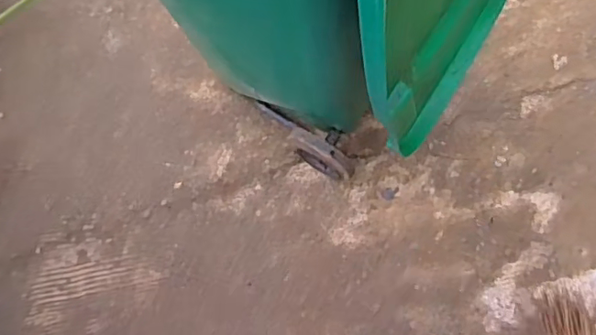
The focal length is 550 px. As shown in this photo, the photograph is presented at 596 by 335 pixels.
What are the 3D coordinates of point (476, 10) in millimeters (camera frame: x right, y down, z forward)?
(392, -344, 1130)

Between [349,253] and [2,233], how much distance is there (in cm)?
89.4

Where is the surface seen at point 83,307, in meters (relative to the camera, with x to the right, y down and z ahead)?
(-0.510, 0.335, 1.456)

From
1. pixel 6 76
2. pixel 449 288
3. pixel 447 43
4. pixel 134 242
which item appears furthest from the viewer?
pixel 6 76

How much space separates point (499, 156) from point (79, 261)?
1.11 m

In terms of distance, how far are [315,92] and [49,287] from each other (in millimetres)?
831

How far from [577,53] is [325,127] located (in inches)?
30.82

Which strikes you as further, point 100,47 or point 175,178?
point 100,47

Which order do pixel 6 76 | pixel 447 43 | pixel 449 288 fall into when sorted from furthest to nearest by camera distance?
1. pixel 6 76
2. pixel 449 288
3. pixel 447 43

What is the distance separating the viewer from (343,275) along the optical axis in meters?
1.39

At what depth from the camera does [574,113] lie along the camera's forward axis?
142.9cm

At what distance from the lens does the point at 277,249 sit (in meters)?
1.43

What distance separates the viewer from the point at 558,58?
1472 millimetres

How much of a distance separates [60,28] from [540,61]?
142.2 centimetres

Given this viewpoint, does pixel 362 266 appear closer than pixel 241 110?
Yes

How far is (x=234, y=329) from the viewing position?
4.533ft

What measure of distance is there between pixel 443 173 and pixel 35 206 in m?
1.08

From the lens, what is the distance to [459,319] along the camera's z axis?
1323mm

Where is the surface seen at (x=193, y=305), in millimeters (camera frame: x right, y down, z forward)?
(-244, 330, 1413)

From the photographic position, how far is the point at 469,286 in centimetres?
133.0

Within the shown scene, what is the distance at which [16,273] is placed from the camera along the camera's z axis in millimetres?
1507

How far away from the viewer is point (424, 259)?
1.36 metres

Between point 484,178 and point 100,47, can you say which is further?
point 100,47
